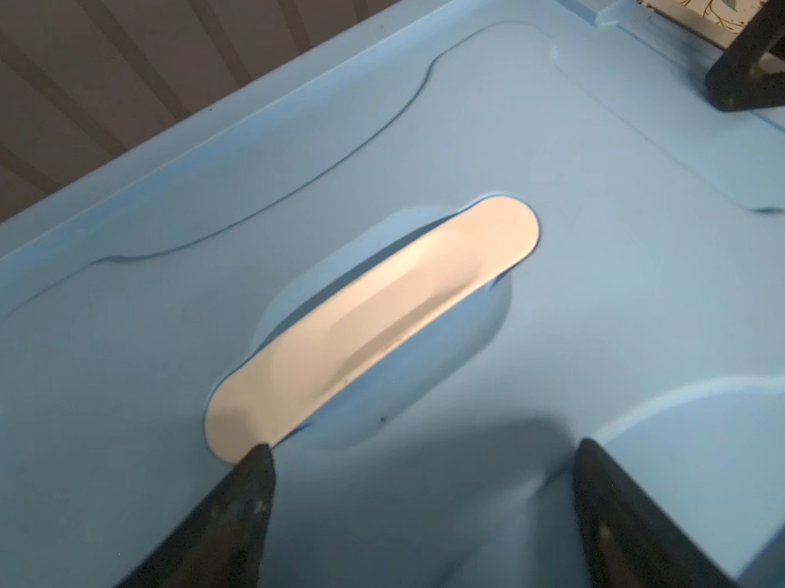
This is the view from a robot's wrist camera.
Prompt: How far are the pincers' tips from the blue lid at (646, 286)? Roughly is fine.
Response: 8 cm.

